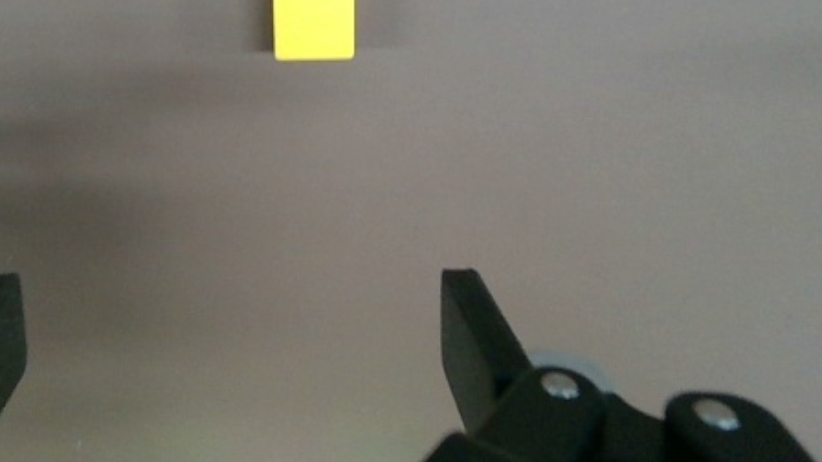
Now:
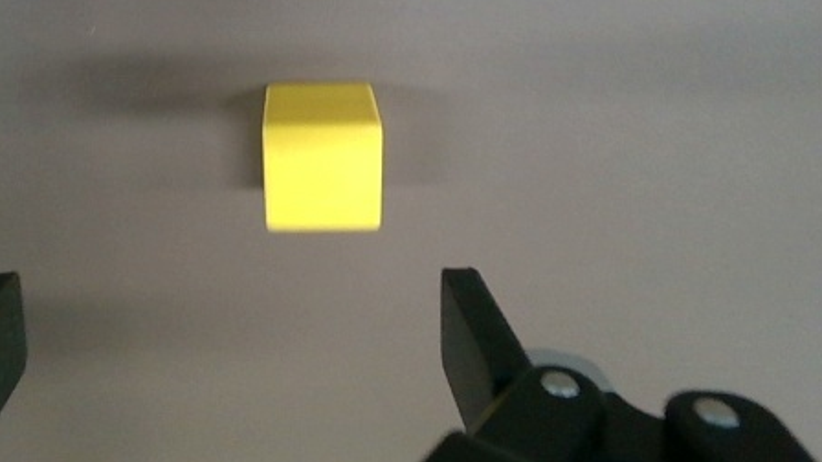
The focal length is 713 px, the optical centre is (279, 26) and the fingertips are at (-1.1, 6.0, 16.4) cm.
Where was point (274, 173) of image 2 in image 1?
[277, 17]
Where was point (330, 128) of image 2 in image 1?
out of view
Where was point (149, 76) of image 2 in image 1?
out of view
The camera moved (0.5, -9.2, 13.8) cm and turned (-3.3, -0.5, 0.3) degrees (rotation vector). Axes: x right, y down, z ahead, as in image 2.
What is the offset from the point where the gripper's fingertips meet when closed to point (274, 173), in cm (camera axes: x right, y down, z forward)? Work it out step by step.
In image 1: (277, 17)
Lens distortion: small
With the camera's turn undone = (277, 17) rotated by (3.3, 0.5, -0.3) degrees = (283, -24)
Shift in y = -24 - 173 = -197 px
Pixels from centre = -24 - 26 = -50 px
Depth = (focal length * move down - pixels from centre * move ahead) / shift = (713 * (-9.2) - (-50) * 13.8) / (-197) = (-6559.6 - (-690)) / (-197) = -5869.6 / (-197) = 29.8 cm
Right of the camera = (x - centre x) * depth / focal length = (274 - 279) * 29.8 / 713 = -0.2 cm
Down from the camera = (y - centre y) * depth / focal length = (173 - 26) * 29.8 / 713 = 6.1 cm
From the fingertips = (right, down, depth) - fingertips = (-0.2, 6.1, 29.8) - (-1.1, 6.0, 16.4) = (0.9, 0.1, 13.4) cm
Would closing now pinch that exact spot? no
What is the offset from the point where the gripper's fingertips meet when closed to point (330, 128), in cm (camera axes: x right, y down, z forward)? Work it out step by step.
In image 1: out of view, so can't triangulate
Depth by eye ~ 29.8 cm
Right of the camera = (x - centre x) * depth / focal length = (330 - 279) * 29.8 / 713 = 2.1 cm
Down from the camera = (y - centre y) * depth / focal length = (128 - 26) * 29.8 / 713 = 4.3 cm
From the fingertips = (right, down, depth) - fingertips = (2.1, 4.3, 29.8) - (-1.1, 6.0, 16.4) = (3.2, -1.7, 13.4) cm
Would closing now pinch that exact spot? no
